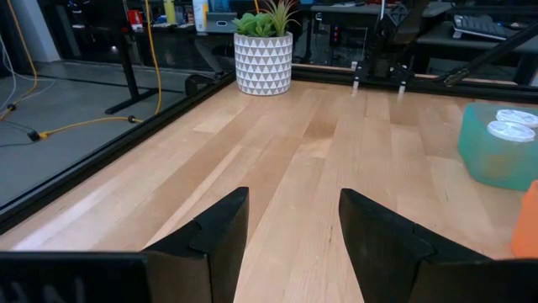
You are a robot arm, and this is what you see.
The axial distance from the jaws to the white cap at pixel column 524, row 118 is 25.7 centimeters.
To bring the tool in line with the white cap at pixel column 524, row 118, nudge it right.
